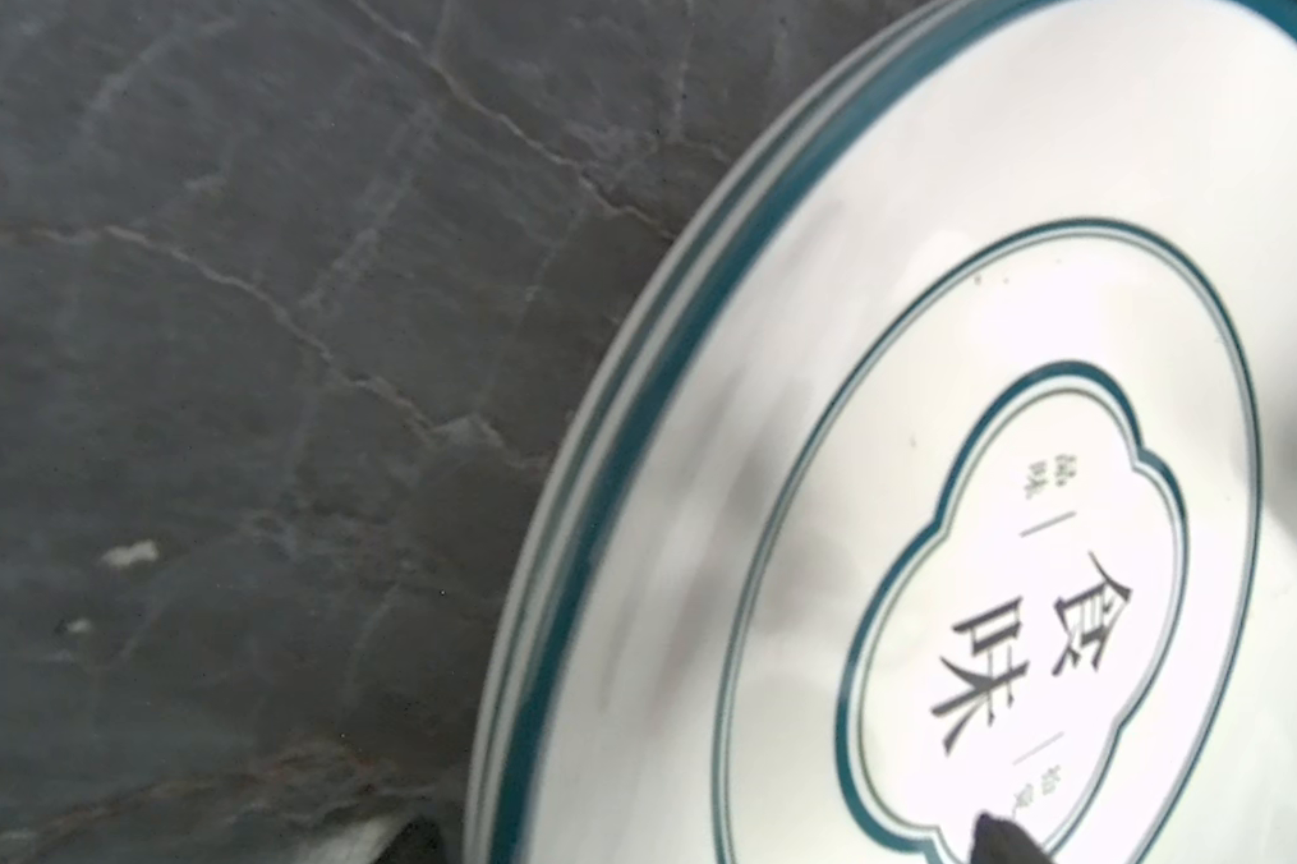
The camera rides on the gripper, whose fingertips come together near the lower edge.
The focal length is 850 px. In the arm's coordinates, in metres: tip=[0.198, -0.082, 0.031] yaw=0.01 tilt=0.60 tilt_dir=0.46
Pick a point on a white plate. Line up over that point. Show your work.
White plate: at (966, 537)
Going straight down, the gripper lands at: (668, 810)
Gap right in the picture ≈ 0.054 m
Gap up in the picture ≈ 0.019 m
Picture right, in the arm's axes = (cos(yaw), sin(yaw)) = (cos(0.01), sin(0.01)) = (1.000, 0.010)
Picture up, in the arm's axes = (-sin(yaw), cos(yaw)) = (-0.010, 1.000)
Move = gap right × picture right + gap up × picture up = 0.054 × (1.000, 0.010) + 0.019 × (-0.010, 1.000) = (0.054, 0.020) m
Target = tip + move = (0.198, -0.082) + (0.054, 0.020) = (0.252, -0.062) m
Length of the move = √(0.054² + 0.020²) = 0.058 m
Lined up already (within 0.02 m)? 0.058 ≥ 0.02, so no
